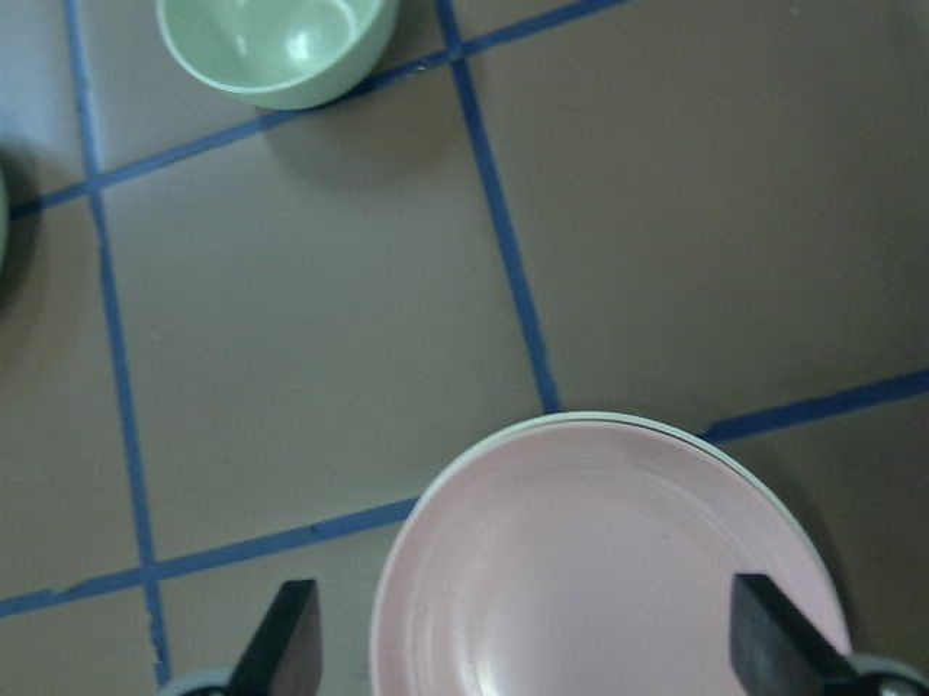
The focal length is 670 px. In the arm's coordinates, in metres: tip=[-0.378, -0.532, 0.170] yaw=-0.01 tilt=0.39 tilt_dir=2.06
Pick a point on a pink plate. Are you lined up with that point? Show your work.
Pink plate: at (566, 561)
Where the gripper would land: (568, 547)
Error right in the image ≈ -0.001 m
Error up in the image ≈ -0.006 m
Image right, in the arm's axes = (cos(yaw), sin(yaw)) = (cos(-0.01), sin(-0.01)) = (1.000, -0.010)
Image up, in the arm's axes = (-sin(yaw), cos(yaw)) = (0.010, 1.000)
Move = error right × image right + error up × image up = -0.001 × (1.000, -0.010) + (-0.006) × (0.010, 1.000) = (-0.001, -0.006) m
Goal = tip + move = (-0.378, -0.532) + (-0.001, -0.006) = (-0.379, -0.538) m
Distance to move = √((-0.001)² + (-0.006)²) = 0.006 m
Lined up (within 0.02 m)? 0.006 < 0.02, so yes
